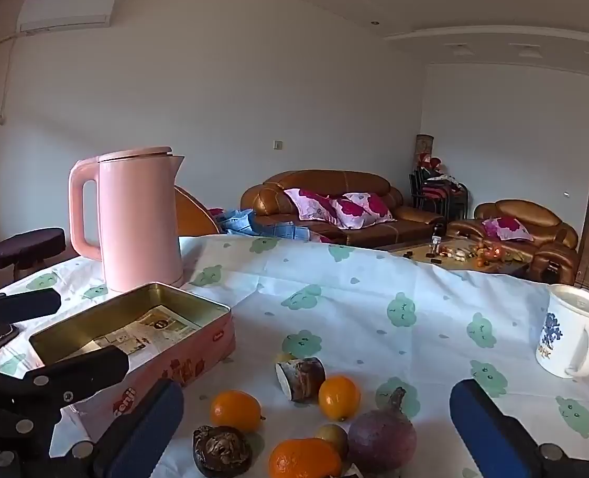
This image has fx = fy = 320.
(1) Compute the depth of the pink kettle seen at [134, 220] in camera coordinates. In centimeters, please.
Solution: 43.3 centimeters
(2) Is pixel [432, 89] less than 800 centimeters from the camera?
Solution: Yep
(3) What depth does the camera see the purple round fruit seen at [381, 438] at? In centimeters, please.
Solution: 17.2 centimeters
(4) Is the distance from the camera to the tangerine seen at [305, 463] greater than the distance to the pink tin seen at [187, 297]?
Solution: Nope
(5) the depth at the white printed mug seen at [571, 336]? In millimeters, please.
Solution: 255 millimeters
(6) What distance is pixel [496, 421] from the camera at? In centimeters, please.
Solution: 6.9 centimeters
